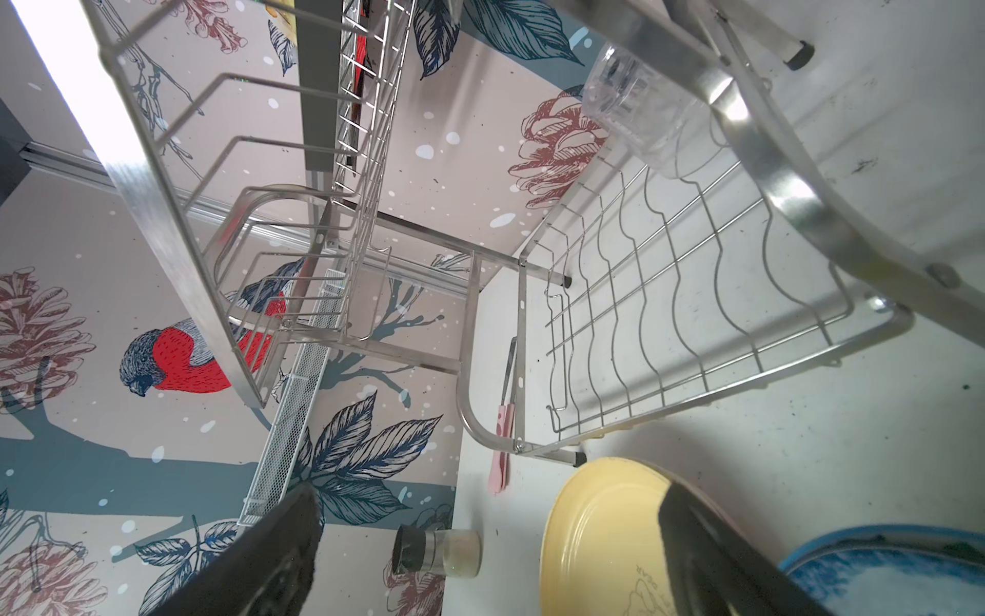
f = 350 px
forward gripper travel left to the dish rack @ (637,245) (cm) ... 30.5
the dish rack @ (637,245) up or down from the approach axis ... down
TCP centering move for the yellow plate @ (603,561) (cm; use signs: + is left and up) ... [-9.6, -22.0]
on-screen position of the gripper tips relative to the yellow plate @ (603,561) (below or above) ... above
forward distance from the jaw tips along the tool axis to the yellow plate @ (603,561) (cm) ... 10.3
